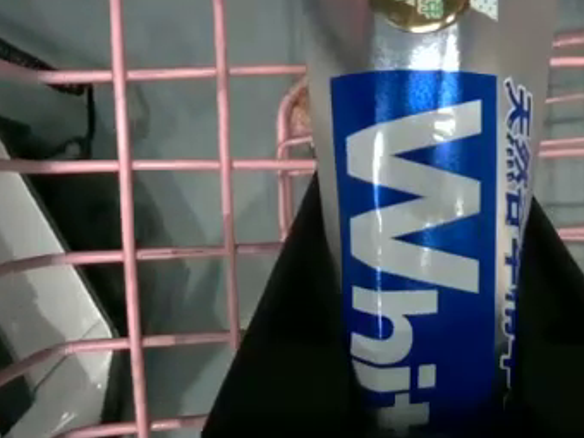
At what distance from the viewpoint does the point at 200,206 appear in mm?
788

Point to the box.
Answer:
(431, 176)

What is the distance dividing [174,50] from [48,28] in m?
0.172

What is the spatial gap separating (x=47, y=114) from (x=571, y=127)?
26.01 inches

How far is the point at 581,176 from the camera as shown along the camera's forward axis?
0.709 metres

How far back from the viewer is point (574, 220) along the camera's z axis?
719 mm

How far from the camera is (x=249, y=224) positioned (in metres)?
0.784

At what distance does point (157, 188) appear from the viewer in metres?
0.789

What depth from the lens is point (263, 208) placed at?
0.773 metres

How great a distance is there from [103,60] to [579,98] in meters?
0.636

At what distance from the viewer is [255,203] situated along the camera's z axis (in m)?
0.775

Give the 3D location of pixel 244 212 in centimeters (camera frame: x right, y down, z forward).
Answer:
(-6.3, -0.9, 78.3)

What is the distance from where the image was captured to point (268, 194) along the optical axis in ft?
2.491

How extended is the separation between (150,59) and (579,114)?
1.903 ft

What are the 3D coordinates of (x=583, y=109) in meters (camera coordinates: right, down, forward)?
(0.383, -0.144, 0.699)
